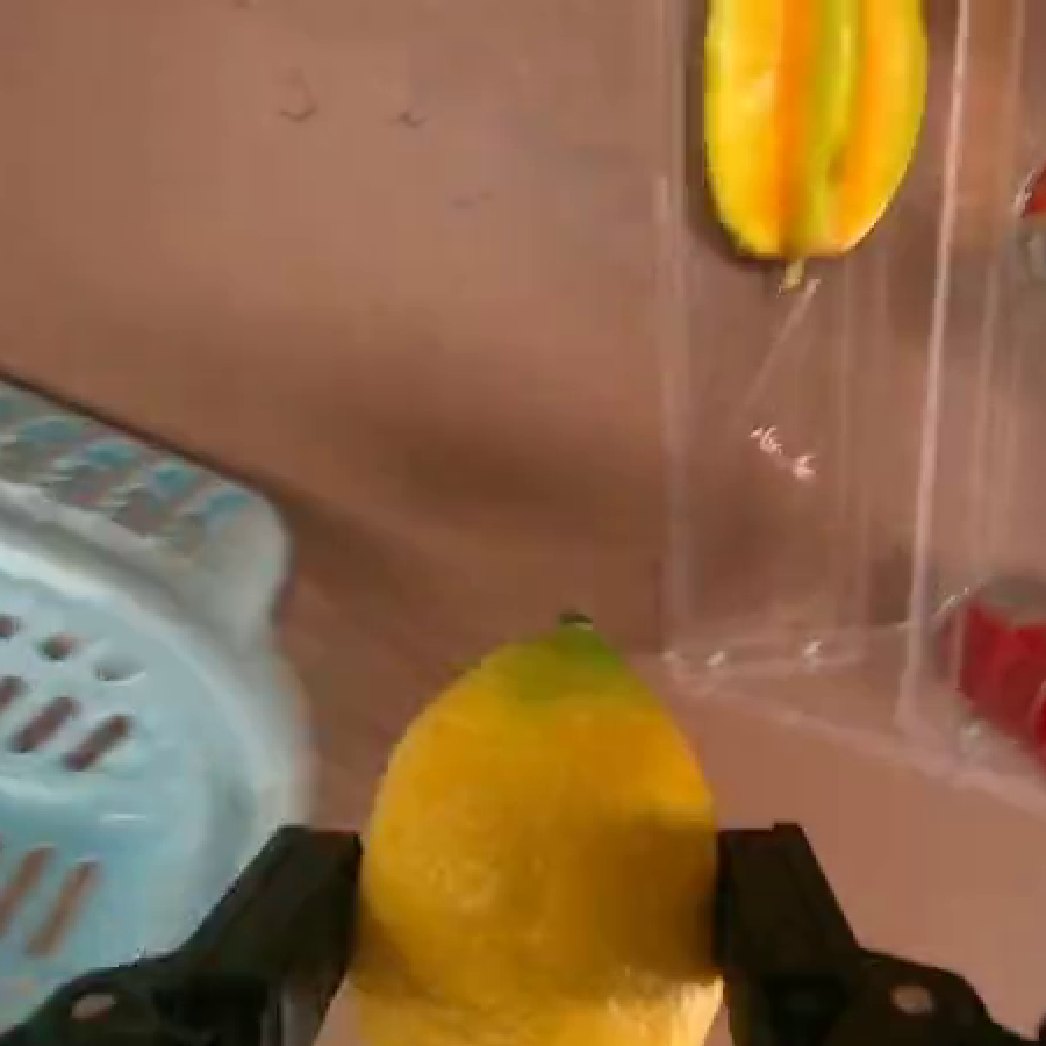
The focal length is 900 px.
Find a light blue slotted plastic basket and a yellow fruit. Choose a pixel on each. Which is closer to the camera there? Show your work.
Light blue slotted plastic basket: pixel (77, 721), depth ~ 36.4 cm
Yellow fruit: pixel (533, 975), depth ~ 11.3 cm
Comparison: 11.3 < 36.4
Closer: yellow fruit
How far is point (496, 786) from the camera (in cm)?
12.0
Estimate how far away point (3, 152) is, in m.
0.298
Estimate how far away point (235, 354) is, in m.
0.328
